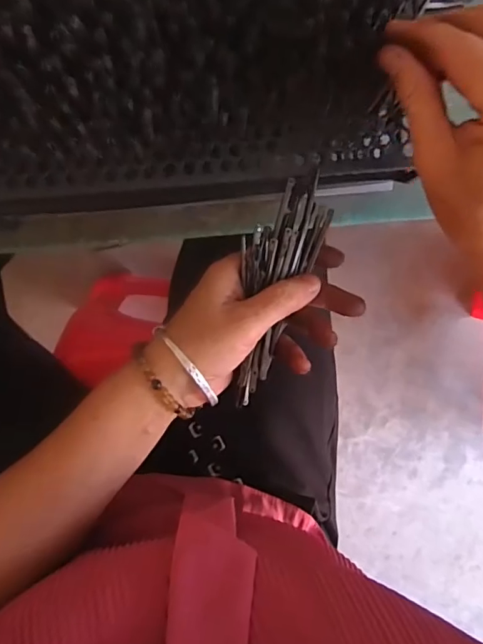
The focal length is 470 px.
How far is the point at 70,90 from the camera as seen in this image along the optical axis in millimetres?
250

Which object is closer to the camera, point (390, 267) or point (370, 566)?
point (390, 267)

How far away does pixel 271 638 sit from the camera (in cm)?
23.8

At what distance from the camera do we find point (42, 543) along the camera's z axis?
0.29 meters

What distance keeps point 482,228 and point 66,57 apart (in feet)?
0.77

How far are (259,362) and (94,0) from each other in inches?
8.72

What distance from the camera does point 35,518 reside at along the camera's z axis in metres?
0.29

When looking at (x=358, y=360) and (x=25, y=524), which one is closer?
(x=25, y=524)

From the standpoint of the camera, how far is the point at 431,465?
1.09 metres

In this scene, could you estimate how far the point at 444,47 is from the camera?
0.709 feet

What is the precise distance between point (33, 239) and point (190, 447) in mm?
215

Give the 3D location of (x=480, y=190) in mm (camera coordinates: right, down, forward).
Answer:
(113, -62, 223)

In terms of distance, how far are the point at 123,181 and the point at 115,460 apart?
0.17 metres

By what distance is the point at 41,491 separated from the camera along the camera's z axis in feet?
0.97

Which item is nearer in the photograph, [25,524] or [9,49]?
[9,49]

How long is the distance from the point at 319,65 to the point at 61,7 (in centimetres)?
14.2

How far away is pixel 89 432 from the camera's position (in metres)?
0.28

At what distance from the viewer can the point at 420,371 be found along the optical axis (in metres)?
1.05

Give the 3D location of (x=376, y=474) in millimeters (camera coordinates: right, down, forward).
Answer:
(308, 349, 1083)

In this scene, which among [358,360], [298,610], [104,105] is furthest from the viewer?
[358,360]

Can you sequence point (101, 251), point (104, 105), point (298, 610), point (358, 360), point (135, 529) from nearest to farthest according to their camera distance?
point (298, 610) → point (104, 105) → point (135, 529) → point (101, 251) → point (358, 360)

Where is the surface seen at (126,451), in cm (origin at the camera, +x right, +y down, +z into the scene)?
(-7.2, 8.2, 29.8)

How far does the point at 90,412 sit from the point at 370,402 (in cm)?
88.6
